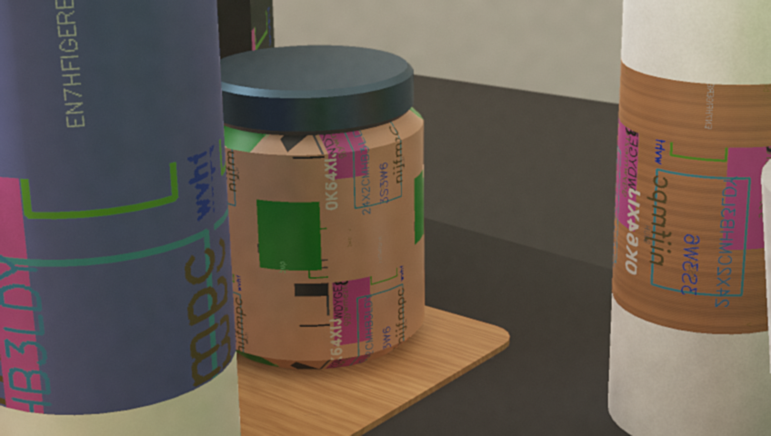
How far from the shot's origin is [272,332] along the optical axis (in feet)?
1.565

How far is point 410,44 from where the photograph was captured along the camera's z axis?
3.874 meters

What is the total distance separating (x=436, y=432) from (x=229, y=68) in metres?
0.142

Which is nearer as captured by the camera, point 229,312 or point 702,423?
point 229,312

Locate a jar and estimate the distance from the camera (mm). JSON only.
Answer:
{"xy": [323, 203], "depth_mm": 460}

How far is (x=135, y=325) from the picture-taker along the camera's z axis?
364mm

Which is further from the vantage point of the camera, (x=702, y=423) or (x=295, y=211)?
(x=295, y=211)

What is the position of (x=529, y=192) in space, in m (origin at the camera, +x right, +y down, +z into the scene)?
(0.295, -0.053, 2.899)

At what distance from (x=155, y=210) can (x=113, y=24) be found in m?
0.049

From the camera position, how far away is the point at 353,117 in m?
0.457

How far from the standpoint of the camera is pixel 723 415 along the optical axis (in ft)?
1.391

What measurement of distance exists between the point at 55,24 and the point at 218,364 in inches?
4.20

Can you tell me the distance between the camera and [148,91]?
349 millimetres

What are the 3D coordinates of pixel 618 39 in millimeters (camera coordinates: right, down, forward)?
(577, -442, 3507)

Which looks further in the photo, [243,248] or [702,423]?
[243,248]

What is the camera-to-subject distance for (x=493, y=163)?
3.095 m

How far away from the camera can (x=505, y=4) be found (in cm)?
366.6

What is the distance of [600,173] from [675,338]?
103.01 inches
